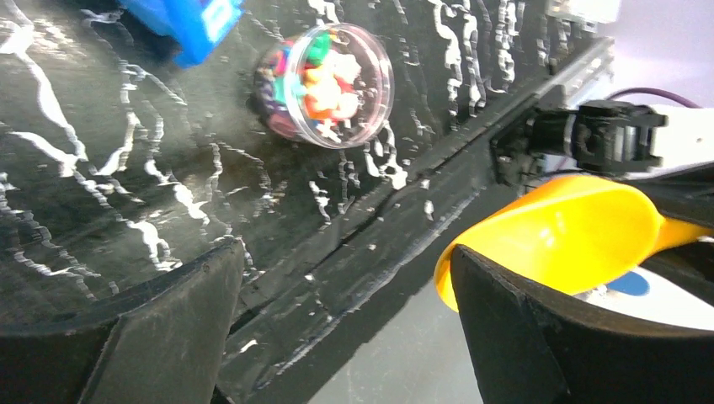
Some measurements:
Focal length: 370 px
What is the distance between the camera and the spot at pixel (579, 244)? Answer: 7.4 inches
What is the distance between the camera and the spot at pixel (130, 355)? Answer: 2.8 inches
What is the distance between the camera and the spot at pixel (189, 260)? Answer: 10.4 inches
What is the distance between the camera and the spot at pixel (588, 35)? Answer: 23.6 inches
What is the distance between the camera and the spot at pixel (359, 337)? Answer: 15.3 inches
